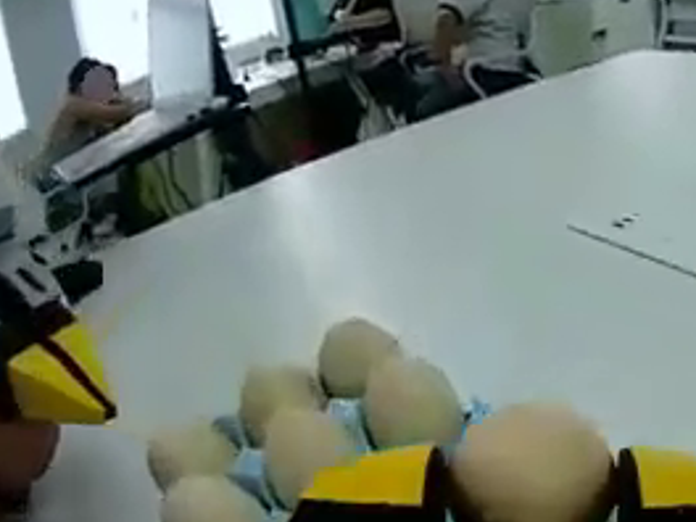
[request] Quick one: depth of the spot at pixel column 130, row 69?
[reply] 3986 mm.
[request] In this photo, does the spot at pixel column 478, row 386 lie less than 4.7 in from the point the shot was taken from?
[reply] No.
